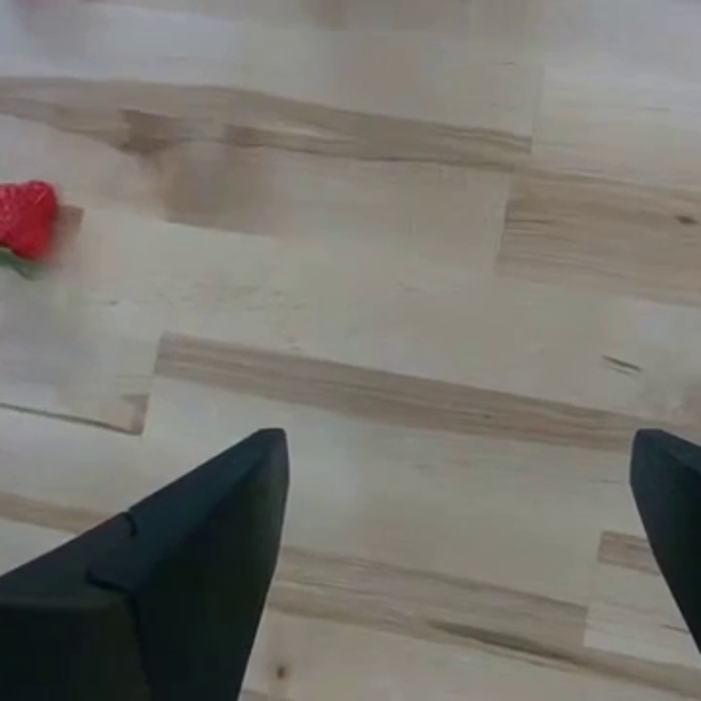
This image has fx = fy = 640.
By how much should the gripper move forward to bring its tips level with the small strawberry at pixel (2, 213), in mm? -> 149 mm ahead.
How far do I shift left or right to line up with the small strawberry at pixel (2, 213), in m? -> 0.170 m left, approximately.
